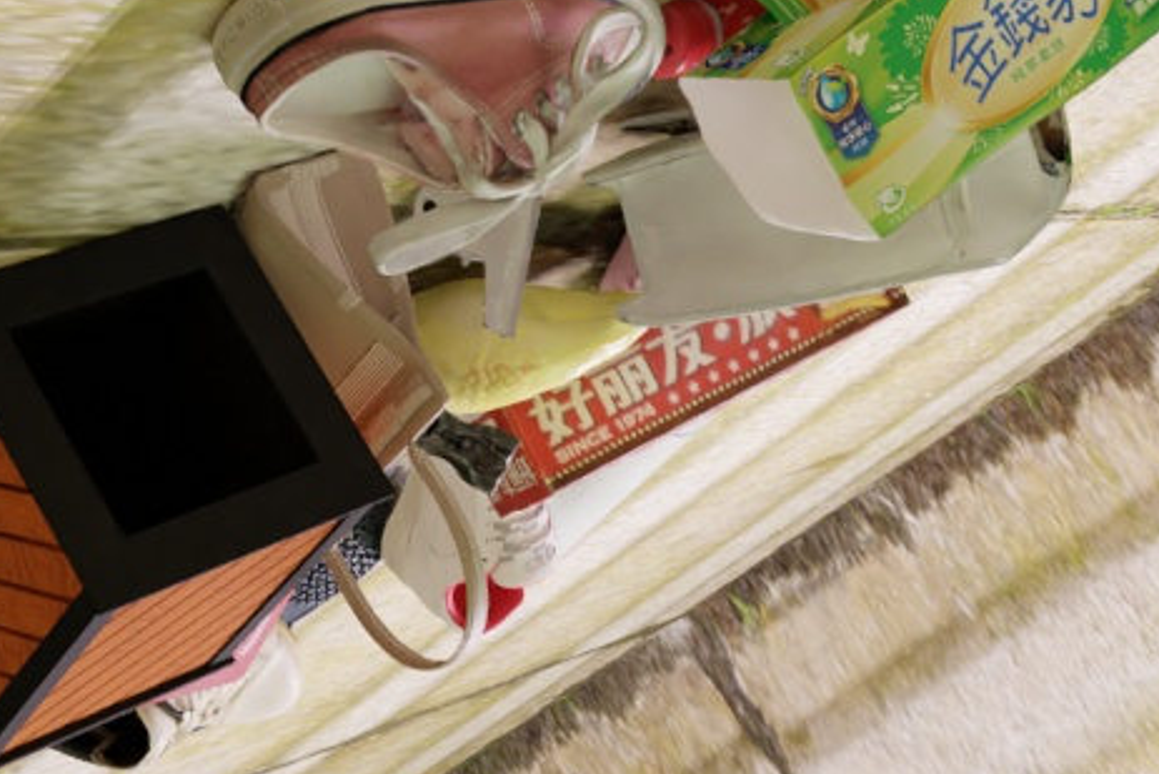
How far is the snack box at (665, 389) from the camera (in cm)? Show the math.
Opposite edges: (495, 505), (904, 294)
True size ≈ 25.4 cm
Size in pixels = √((904 - 495)² + (505 - 294)²) = 460 px
Focal length ≈ 2300 px
Depth = focal length × true size / size in pixels = 2300 × 25.4 / 460 = 127.0 cm
